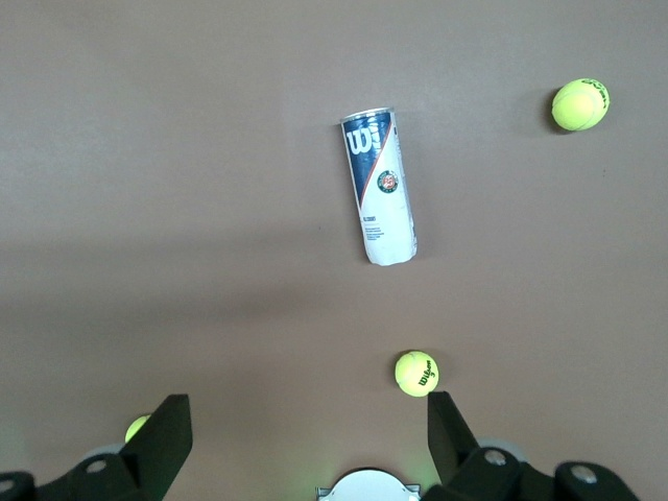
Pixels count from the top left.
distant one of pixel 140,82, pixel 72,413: Pixel 72,413.
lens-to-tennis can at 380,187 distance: 54.7cm.
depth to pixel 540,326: 64.9cm.
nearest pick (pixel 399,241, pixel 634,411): Pixel 399,241.
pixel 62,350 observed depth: 68.7cm.
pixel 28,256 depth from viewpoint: 65.0cm.
